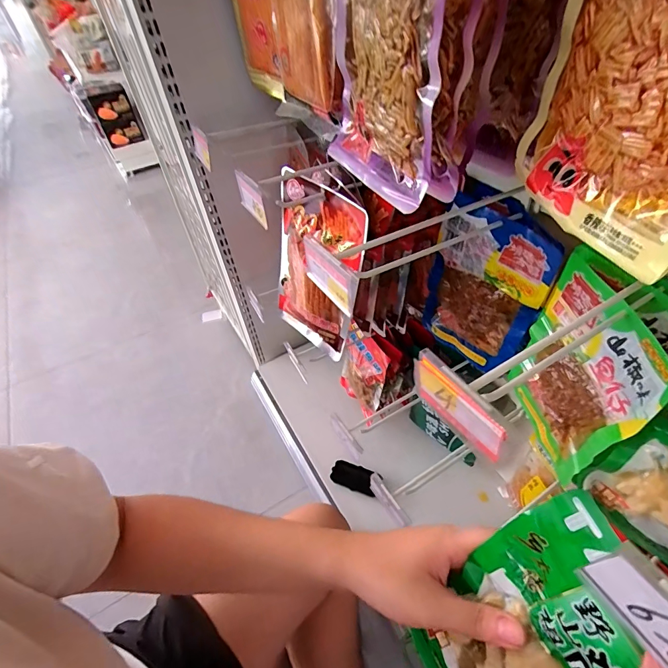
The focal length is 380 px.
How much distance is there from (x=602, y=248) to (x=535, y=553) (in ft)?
0.697

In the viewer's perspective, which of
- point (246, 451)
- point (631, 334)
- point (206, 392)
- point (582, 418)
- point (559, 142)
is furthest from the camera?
point (206, 392)

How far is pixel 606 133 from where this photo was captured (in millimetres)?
240

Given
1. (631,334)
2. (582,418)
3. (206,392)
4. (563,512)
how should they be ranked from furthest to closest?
1. (206,392)
2. (582,418)
3. (631,334)
4. (563,512)

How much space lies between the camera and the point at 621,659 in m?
0.191

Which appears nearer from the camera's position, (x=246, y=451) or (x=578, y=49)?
(x=578, y=49)

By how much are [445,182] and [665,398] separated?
0.813 feet

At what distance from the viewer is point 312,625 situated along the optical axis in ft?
2.010

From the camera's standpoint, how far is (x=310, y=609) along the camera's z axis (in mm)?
593

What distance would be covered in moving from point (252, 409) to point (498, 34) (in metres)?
1.047

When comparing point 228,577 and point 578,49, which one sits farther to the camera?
point 228,577

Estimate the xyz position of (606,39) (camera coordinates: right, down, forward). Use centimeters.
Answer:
(16.3, -17.6, 22.4)

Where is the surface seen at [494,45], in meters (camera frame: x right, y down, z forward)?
(0.111, -0.199, 0.261)

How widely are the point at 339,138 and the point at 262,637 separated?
2.256 ft

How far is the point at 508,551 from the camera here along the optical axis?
0.812ft

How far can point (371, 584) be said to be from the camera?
27.5 cm

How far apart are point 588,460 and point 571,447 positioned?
0.049 metres

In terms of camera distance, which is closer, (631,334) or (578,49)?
(578,49)

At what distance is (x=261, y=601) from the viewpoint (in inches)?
22.40

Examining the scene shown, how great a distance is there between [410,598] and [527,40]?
0.430 m

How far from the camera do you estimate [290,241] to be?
59.5cm

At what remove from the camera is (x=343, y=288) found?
310 millimetres

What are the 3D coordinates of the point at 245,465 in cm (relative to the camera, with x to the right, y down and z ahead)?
(-24.1, 36.0, 102.2)
